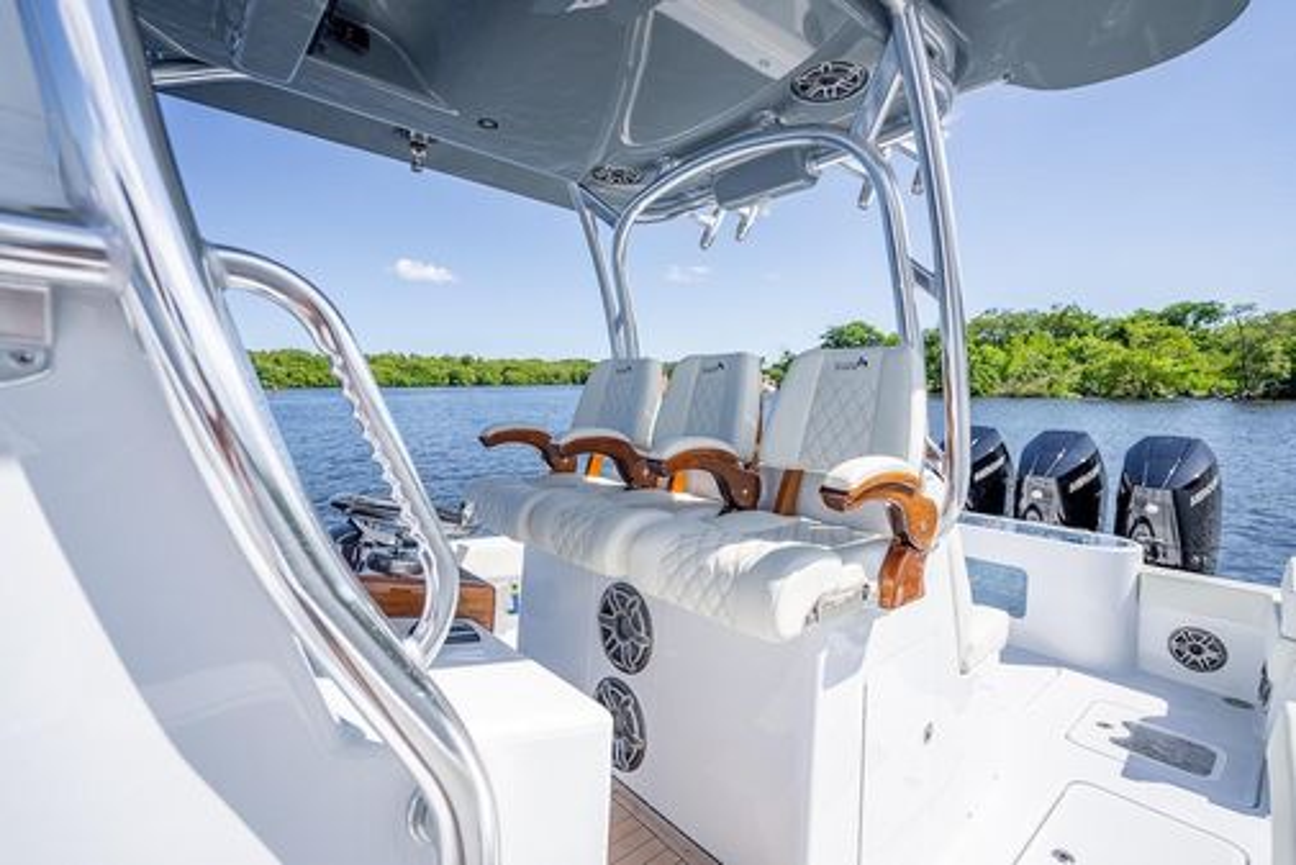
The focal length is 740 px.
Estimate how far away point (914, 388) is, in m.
1.949
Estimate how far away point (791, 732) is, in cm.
148.3
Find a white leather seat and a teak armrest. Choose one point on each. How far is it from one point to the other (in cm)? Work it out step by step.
White leather seat: pixel (809, 535), depth ≈ 204.8 cm
Teak armrest: pixel (899, 514), depth ≈ 166.0 cm
Difference across the image ≈ 15.4 cm
Depth difference = 204.8 - 166.0 = 38.8 cm
Distance = sqrt(difference across the image^2 + depth difference^2) = sqrt(15.4^2 + 38.8^2) = 41.7 cm
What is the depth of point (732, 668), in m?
1.616
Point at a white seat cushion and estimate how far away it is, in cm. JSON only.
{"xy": [742, 576], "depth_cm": 149.3}
